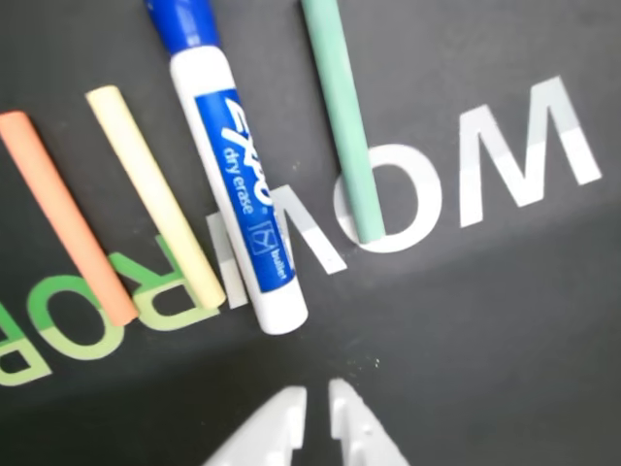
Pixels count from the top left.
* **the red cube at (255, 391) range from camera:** Can't see any red cube.
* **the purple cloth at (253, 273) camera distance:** Not in frame.
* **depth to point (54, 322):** 5.5 inches.
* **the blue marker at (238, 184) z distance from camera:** 4.0 inches.
